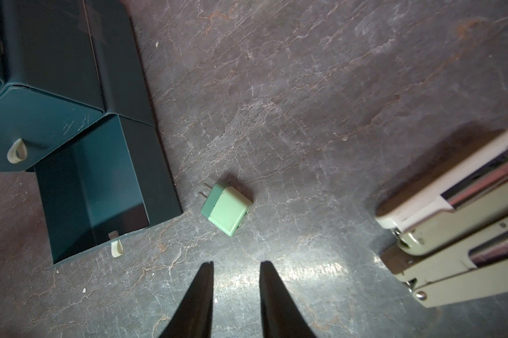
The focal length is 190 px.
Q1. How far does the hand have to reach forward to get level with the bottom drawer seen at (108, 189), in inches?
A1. About 7.8 inches

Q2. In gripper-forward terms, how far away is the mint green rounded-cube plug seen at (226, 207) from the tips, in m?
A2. About 0.104 meters

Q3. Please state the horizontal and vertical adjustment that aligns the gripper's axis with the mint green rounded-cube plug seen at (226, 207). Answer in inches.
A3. 0.4 inches left and 1.7 inches down

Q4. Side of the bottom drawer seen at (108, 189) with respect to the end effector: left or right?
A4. Left

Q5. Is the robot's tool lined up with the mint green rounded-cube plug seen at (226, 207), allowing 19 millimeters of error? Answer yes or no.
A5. No

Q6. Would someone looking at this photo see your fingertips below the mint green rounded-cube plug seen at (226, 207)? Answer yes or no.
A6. Yes

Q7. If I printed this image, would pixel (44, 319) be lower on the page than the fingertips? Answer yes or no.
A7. Yes

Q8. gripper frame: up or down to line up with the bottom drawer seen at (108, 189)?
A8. Down

